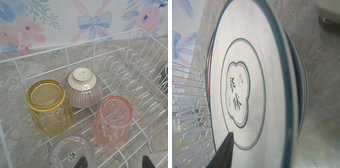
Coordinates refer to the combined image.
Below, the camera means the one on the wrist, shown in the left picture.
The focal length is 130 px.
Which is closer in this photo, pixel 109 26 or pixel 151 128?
pixel 151 128

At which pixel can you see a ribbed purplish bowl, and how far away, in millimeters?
[82, 88], 316 millimeters

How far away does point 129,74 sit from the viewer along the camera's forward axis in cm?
45.1

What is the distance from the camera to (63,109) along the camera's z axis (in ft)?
0.86

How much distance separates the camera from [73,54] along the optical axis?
1.670 ft

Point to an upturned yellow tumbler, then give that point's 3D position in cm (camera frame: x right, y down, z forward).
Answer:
(50, 108), at (-5.5, 4.0, 24.1)

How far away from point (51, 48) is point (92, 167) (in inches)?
17.31

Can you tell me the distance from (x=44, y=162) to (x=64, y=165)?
0.12 m

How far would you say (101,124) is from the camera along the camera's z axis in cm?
23.2

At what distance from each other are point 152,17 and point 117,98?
1.775ft

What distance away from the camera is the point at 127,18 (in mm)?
552

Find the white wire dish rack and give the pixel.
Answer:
[66,49]

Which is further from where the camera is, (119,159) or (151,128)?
(151,128)

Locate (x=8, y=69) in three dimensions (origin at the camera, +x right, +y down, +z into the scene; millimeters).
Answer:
(-216, -39, 453)

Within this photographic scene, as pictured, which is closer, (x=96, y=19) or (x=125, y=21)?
(x=96, y=19)

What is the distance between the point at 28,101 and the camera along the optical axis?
247mm

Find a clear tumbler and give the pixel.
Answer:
(70, 156)

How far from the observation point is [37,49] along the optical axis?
20.72 inches

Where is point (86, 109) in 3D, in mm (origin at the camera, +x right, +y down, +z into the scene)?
(12, 66, 363)

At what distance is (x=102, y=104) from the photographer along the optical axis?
241 millimetres

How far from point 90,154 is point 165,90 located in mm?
357

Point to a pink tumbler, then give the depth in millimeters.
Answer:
(112, 122), 219 millimeters
